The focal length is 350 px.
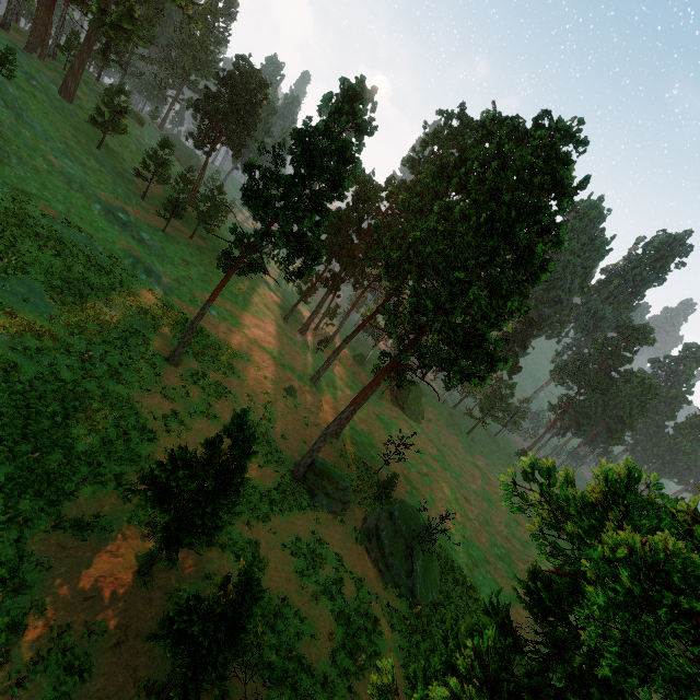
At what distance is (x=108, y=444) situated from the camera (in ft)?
64.2

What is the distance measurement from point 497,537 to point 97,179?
64356 millimetres

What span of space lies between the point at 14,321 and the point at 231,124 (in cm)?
4797

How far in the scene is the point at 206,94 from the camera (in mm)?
53469

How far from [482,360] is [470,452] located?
160 feet

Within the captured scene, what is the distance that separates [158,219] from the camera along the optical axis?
4697 cm

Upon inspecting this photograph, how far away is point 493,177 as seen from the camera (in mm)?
29328

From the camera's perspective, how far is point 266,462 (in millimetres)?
27938

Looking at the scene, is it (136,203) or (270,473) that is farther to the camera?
(136,203)

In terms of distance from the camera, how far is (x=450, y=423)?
6988cm

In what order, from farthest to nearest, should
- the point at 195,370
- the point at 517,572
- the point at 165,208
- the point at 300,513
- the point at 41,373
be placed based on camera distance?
the point at 165,208, the point at 517,572, the point at 195,370, the point at 300,513, the point at 41,373

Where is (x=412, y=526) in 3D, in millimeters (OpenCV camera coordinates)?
(5160, 14494, 28719)

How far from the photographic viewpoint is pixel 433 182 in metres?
35.4

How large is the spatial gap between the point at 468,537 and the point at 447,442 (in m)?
25.3

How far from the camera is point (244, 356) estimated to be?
38.8m

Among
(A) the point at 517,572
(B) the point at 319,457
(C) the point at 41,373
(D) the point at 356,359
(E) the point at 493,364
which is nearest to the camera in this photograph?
(C) the point at 41,373

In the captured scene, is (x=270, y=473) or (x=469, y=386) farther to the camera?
(x=469, y=386)

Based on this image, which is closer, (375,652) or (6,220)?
(375,652)

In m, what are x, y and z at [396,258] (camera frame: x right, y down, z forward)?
(3.94, -7.74, 29.66)

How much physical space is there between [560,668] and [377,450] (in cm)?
3352

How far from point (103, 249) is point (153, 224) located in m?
13.8

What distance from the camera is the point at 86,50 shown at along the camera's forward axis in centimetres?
4734

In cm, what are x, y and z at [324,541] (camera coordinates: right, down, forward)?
(-184, 1376, 2509)
